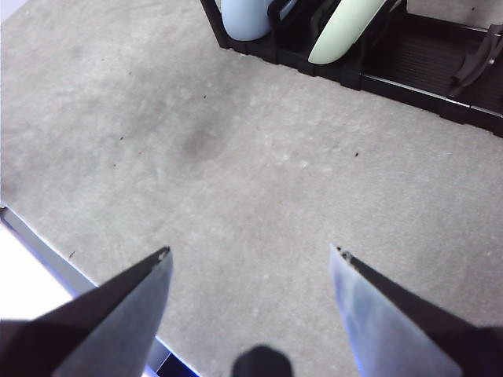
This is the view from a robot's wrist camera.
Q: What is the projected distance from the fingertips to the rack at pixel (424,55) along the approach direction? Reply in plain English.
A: 31.1 centimeters in the pointing direction.
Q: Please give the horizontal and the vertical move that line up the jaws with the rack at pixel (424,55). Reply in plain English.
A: Shift 18.9 centimeters to the right and 6.6 centimeters up.
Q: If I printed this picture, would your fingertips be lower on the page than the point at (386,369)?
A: No.
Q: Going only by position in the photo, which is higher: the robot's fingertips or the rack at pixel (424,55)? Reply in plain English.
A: The rack at pixel (424,55) is higher in the photo.
